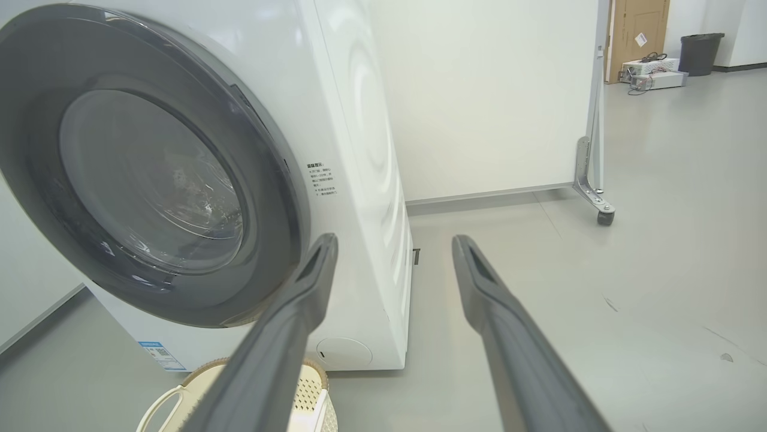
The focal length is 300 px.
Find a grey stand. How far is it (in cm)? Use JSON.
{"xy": [582, 186], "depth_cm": 93.5}
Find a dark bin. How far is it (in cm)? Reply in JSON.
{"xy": [698, 44], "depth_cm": 193.6}
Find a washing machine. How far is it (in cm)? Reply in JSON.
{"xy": [187, 221], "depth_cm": 46.7}
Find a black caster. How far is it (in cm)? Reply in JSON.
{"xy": [606, 218], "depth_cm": 82.4}
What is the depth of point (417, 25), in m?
0.75
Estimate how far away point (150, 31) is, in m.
0.27
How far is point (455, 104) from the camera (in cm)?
84.6
